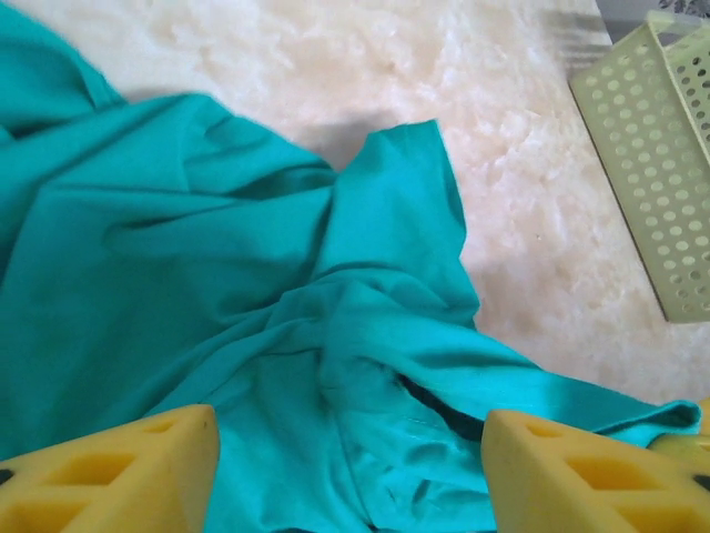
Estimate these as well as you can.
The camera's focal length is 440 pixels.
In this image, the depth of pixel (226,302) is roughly 17.8 centimeters.
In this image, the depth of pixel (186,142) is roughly 18.7 centimeters.
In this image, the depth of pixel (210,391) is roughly 15.7 centimeters.
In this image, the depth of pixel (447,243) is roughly 22.5 centimeters.
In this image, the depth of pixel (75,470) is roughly 7.0 centimeters.
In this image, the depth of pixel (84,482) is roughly 7.2 centimeters.
